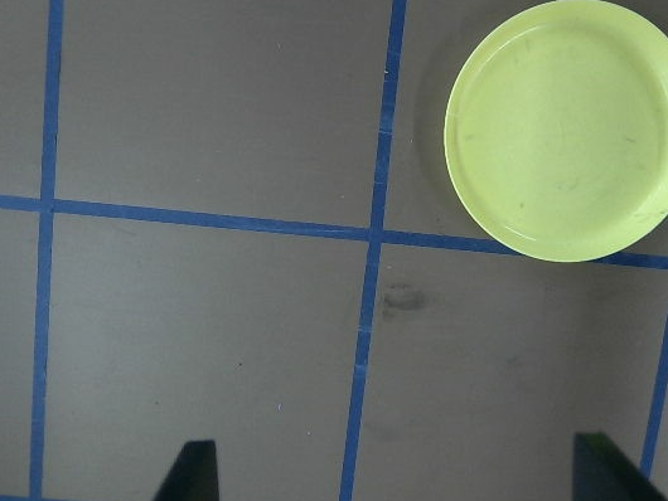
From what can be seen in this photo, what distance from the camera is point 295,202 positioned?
1.425ft

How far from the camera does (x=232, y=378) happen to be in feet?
1.50

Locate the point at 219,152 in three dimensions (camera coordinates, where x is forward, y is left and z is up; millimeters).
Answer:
(428, 84, 72)

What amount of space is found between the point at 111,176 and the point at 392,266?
0.717 ft

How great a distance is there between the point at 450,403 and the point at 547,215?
164mm

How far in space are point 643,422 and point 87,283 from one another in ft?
1.47

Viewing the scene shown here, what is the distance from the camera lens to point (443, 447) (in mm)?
465

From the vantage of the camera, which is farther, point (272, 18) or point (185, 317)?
point (185, 317)

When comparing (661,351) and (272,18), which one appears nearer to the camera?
(272,18)

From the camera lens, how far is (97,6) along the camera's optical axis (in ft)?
1.35

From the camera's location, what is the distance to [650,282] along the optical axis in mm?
444

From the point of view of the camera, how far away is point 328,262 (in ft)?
1.45

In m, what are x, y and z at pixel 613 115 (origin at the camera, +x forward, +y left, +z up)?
(0.420, -0.205, 0.100)

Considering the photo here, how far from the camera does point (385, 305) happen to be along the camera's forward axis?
0.45 metres

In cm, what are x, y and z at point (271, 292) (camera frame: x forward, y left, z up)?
(44.5, 4.7, -3.2)

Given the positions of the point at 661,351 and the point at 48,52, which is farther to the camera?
the point at 661,351

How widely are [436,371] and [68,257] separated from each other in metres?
0.29

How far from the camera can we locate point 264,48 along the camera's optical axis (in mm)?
417

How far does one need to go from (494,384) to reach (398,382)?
7.5cm

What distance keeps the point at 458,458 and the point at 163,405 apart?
0.24m

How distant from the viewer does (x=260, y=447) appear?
46.5 centimetres
